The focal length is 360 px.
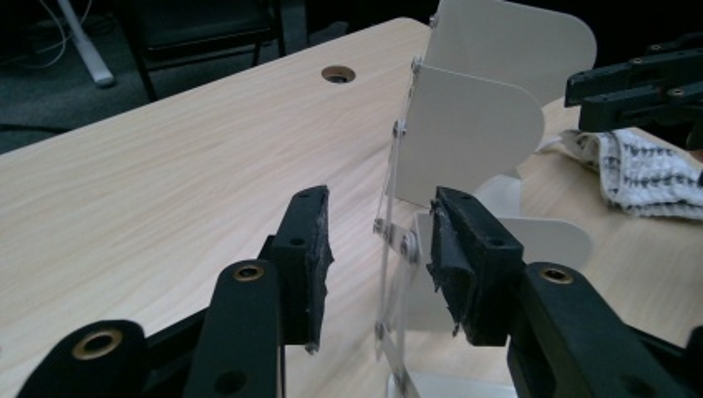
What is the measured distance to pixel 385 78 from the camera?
522 millimetres

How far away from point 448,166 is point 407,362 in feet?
0.520

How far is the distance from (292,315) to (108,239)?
0.306 metres

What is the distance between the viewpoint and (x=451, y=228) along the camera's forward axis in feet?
0.306

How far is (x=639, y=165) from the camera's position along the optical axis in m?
0.380

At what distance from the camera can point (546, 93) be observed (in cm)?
33.1

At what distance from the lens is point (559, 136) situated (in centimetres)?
43.9

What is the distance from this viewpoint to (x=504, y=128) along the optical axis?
267mm

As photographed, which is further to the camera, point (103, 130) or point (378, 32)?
point (378, 32)

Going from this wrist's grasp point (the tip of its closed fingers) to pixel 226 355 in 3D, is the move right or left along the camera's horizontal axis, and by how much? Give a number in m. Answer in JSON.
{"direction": "left", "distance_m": 0.027}

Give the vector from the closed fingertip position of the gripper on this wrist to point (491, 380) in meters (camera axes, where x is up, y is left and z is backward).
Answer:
(-0.126, -0.093, -0.148)

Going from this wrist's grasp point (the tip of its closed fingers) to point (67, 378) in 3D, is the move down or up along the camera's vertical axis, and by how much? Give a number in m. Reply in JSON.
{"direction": "down", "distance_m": 0.017}

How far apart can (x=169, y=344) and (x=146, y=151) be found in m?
0.379

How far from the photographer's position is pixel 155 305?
27.7 cm

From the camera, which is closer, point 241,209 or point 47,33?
point 241,209

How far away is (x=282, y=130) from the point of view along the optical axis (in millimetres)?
427

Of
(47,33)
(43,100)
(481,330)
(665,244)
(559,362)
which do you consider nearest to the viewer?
(559,362)

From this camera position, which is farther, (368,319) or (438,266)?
(368,319)

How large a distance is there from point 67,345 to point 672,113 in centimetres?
29.5

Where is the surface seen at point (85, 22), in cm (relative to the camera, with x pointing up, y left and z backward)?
(84.6, 127.1, -170.7)

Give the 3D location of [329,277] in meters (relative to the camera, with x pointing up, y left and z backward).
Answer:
(-0.067, 0.019, -0.305)

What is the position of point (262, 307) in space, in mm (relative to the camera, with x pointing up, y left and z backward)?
(-18, 15, -60)

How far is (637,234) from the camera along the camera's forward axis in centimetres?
36.5

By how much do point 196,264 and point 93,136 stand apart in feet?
0.711

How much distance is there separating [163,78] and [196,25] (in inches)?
24.41

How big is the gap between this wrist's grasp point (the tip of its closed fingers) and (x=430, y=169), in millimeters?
210

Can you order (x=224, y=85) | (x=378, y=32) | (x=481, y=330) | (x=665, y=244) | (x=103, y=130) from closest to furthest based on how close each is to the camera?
1. (x=481, y=330)
2. (x=665, y=244)
3. (x=103, y=130)
4. (x=224, y=85)
5. (x=378, y=32)
